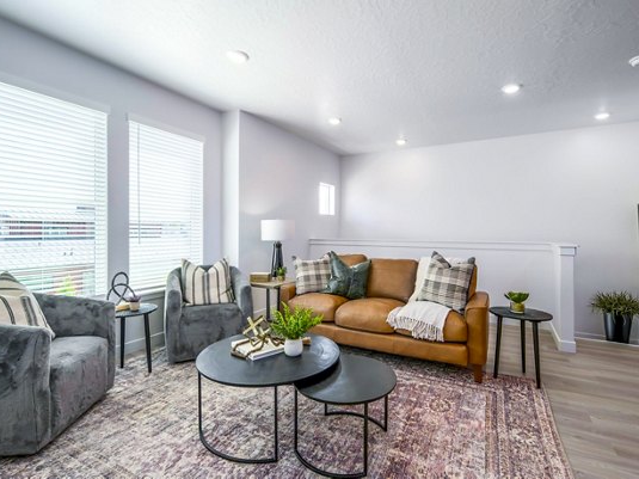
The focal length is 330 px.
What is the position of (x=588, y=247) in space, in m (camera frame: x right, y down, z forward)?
(3.74, 0.12, 4.53)

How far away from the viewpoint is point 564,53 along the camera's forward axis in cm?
259

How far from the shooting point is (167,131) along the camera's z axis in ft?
11.8

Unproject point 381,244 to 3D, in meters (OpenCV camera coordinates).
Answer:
(0.95, 0.07, 5.01)

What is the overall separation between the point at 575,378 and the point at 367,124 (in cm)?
358

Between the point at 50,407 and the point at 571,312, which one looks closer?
the point at 50,407

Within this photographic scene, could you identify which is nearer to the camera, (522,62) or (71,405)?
(71,405)

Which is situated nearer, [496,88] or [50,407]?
[50,407]

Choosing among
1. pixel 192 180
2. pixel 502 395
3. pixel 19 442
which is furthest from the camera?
pixel 192 180

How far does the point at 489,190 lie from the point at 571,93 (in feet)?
6.39

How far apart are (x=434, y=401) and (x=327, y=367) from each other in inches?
38.1

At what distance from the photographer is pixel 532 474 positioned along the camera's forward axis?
5.25 ft

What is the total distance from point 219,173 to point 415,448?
140 inches

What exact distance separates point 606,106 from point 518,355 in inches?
118

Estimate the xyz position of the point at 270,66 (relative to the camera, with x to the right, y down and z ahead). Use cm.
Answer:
(-43, -152, 294)

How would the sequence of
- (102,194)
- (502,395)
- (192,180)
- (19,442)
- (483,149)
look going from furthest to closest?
(483,149) > (192,180) > (102,194) > (502,395) > (19,442)

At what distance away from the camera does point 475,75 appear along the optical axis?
9.91 ft

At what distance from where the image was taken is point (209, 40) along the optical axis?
255 cm

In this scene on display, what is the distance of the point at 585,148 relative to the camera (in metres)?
4.53

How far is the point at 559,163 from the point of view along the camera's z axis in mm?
4690

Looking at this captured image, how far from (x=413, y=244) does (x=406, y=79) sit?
237 cm

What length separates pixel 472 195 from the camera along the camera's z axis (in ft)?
17.4

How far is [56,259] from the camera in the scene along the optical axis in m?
2.75
